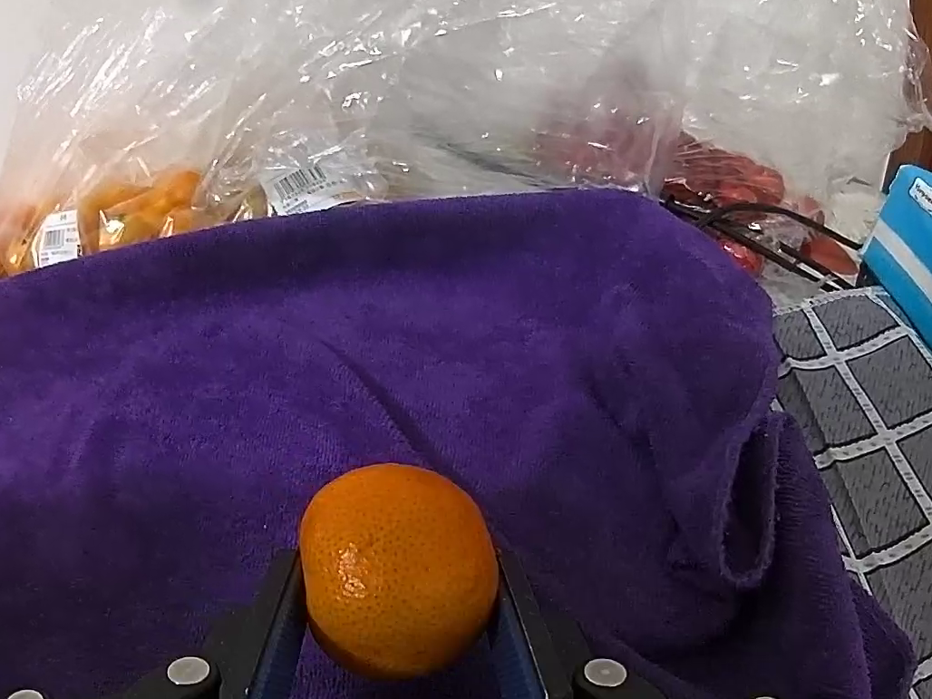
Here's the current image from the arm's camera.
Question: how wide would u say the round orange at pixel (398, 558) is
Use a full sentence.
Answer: The round orange at pixel (398, 558) measures 0.035 m across.

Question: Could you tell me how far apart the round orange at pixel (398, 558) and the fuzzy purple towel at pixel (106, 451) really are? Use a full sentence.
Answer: The estimated distance from the fuzzy purple towel at pixel (106, 451) to the round orange at pixel (398, 558) is 0.137 m.

